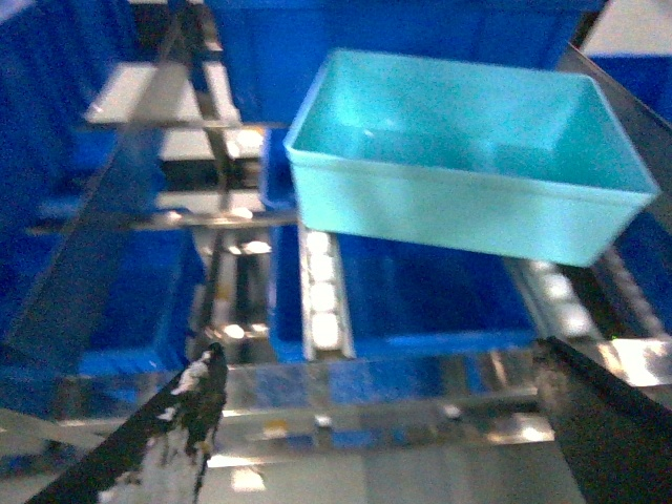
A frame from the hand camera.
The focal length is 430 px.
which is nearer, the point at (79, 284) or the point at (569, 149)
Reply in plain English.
The point at (79, 284) is closer.
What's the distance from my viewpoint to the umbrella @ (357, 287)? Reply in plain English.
I don't see any umbrella in this image.
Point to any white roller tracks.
(320, 299)
